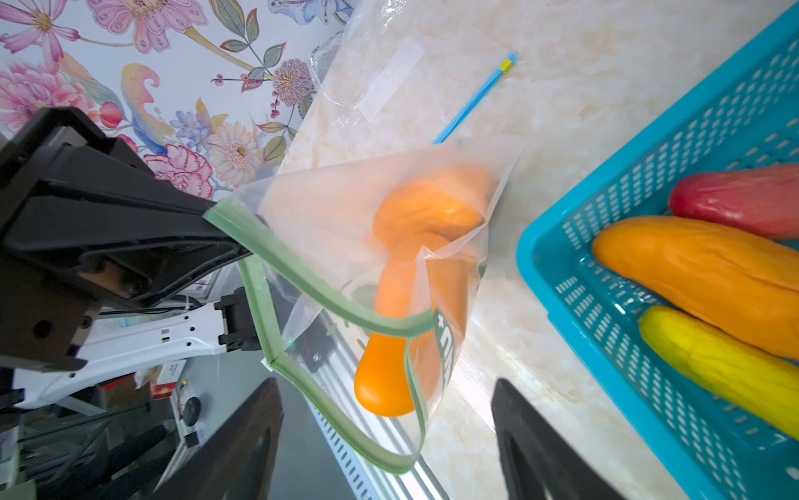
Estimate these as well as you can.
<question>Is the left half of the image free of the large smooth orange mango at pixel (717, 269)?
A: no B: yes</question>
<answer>B</answer>
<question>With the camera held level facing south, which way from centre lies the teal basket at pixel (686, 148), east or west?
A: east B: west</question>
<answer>B</answer>
